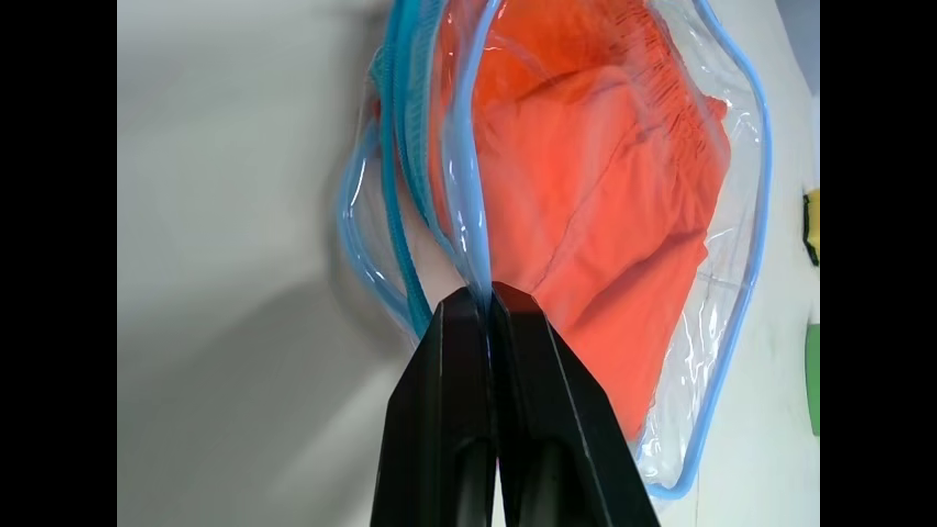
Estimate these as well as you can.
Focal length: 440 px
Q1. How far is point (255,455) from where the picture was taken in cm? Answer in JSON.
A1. {"result_cm": 9.0}

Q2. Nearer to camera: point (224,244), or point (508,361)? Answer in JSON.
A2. {"result": "point (508,361)"}

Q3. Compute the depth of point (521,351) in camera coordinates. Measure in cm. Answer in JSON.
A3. {"result_cm": 6.9}

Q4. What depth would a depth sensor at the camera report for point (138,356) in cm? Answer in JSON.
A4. {"result_cm": 8.0}

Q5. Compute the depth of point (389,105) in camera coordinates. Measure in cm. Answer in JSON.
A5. {"result_cm": 10.8}

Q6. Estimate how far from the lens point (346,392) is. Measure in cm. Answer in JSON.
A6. {"result_cm": 10.5}

